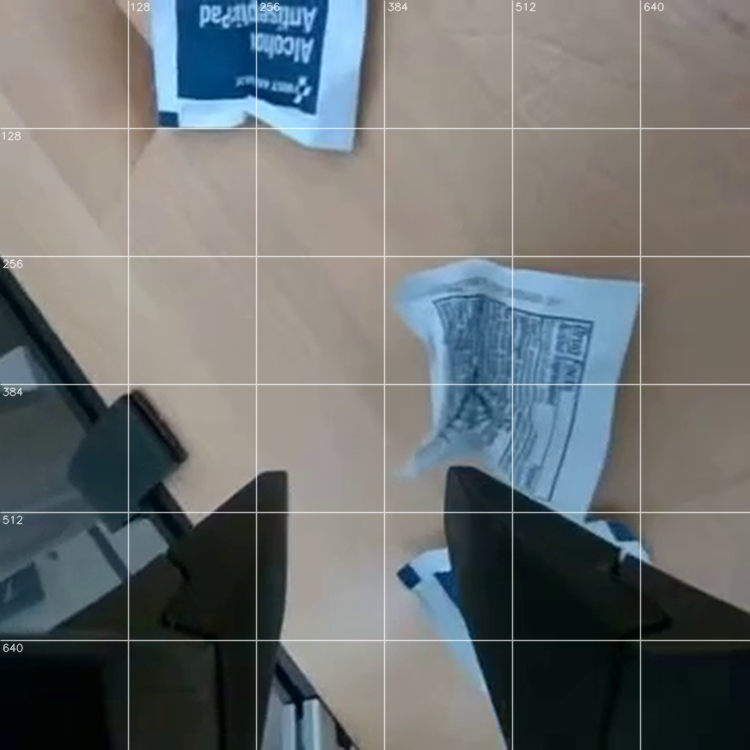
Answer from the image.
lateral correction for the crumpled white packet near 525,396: Right.
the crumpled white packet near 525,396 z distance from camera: 11.4 centimetres.
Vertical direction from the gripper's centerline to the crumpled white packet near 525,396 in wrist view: Up.
